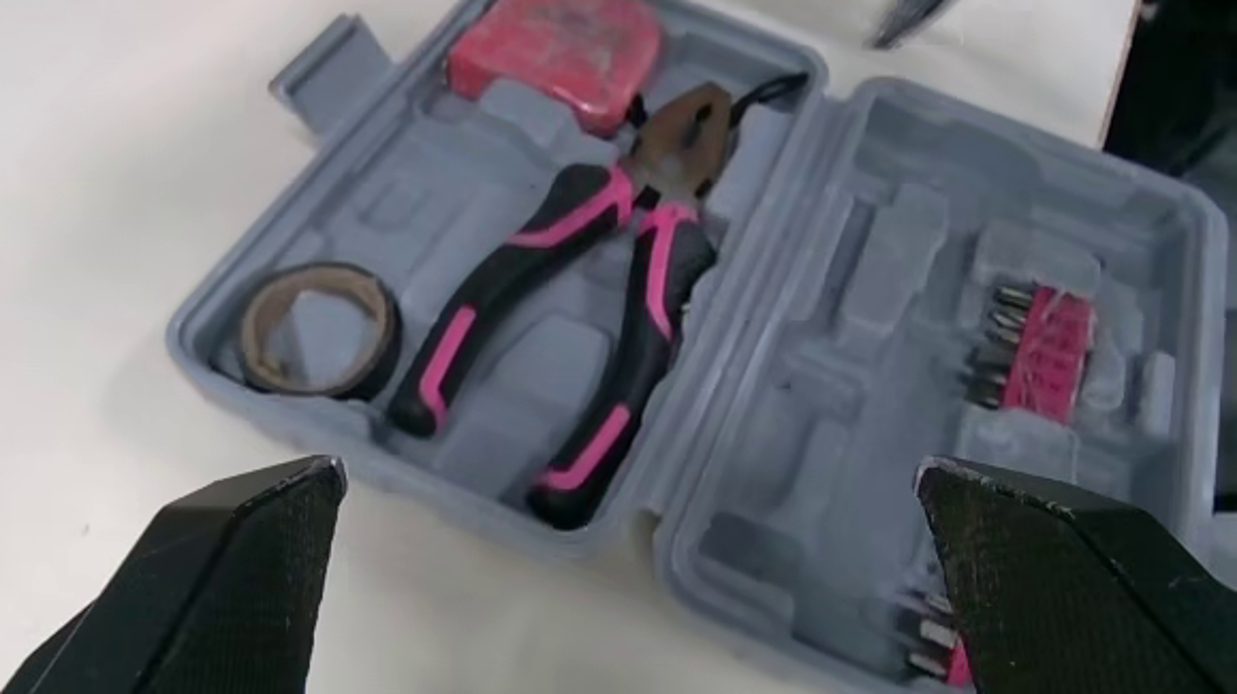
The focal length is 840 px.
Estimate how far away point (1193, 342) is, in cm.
23.1
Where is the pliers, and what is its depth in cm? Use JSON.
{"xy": [659, 287], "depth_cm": 22.6}
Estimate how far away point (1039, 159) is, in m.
0.260
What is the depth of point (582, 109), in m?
0.261
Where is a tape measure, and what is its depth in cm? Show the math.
Position in the image: (558, 37)
Opposite edges: (473, 21), (650, 72)
Size in the image = sqrt((650 - 473)^2 + (72 - 21)^2) = 184 px
Real size ≈ 6.0 cm
Depth = focal length * real size / size in the image = 840 * 6.0 / 184 = 27.4 cm
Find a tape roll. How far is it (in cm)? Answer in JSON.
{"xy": [317, 325], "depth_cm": 22.2}
